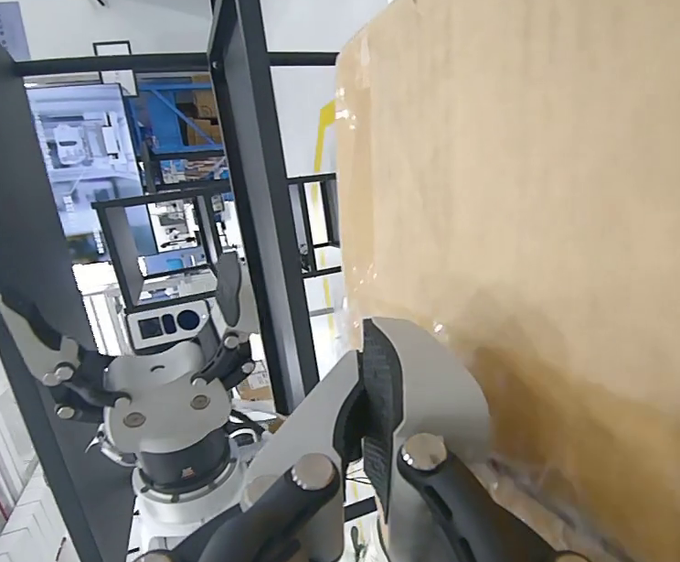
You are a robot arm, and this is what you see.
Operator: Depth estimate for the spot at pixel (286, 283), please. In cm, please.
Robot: The camera is 57.8 centimeters from the spot at pixel (286, 283).
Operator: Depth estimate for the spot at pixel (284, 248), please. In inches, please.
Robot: Looks like 22.5 inches.
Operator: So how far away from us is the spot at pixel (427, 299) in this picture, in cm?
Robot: I'd estimate 13.4 centimeters.
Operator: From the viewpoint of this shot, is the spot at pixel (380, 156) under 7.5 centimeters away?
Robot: no
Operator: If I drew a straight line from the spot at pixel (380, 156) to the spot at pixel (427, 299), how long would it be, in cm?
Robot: 5.2 centimeters
